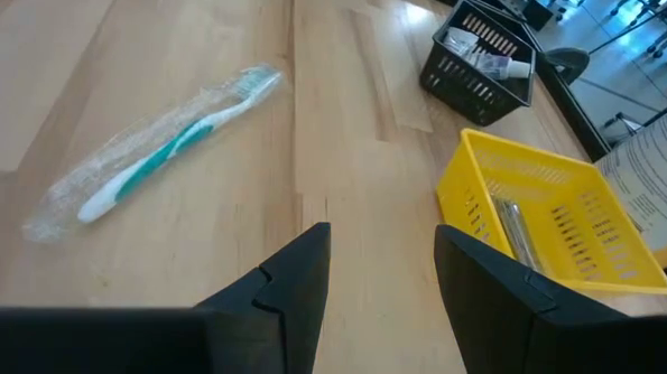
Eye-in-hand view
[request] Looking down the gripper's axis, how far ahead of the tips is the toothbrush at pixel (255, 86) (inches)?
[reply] Around 6.5 inches forward.
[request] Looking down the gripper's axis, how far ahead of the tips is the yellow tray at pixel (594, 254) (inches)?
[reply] Around 6.2 inches forward.
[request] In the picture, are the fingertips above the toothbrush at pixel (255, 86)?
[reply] No.
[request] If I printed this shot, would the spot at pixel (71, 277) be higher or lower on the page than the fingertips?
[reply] The spot at pixel (71, 277) is lower in the shot.
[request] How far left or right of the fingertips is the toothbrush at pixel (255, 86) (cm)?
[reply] 8.2 centimetres left to line up with the toothbrush at pixel (255, 86).
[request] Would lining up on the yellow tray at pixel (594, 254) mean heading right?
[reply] yes
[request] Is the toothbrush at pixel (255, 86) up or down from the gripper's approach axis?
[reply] In gripper coordinates, the vertical direction toward the toothbrush at pixel (255, 86) is up.
